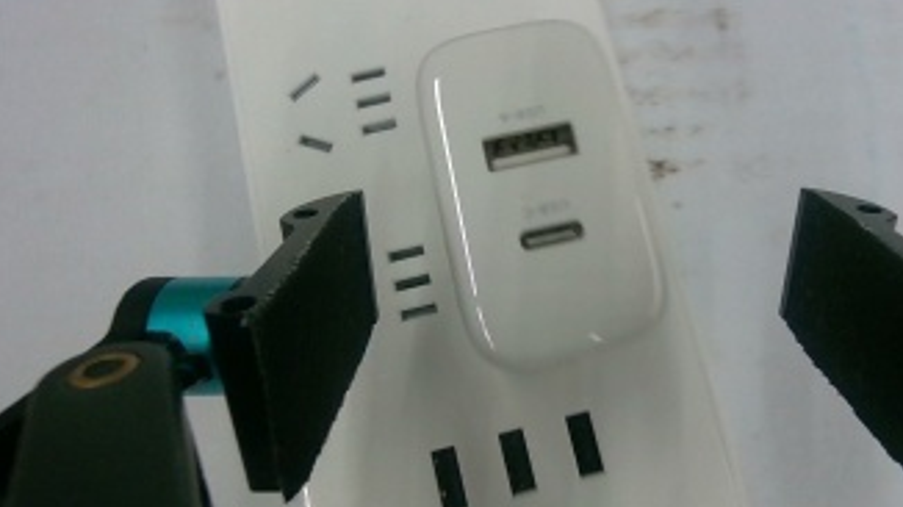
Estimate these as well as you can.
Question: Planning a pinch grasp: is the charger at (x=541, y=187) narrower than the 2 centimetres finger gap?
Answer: no

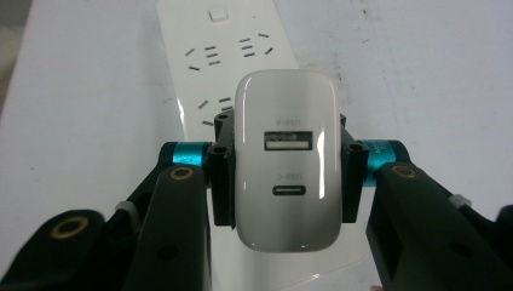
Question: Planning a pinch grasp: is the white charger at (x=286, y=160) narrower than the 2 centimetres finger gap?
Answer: no

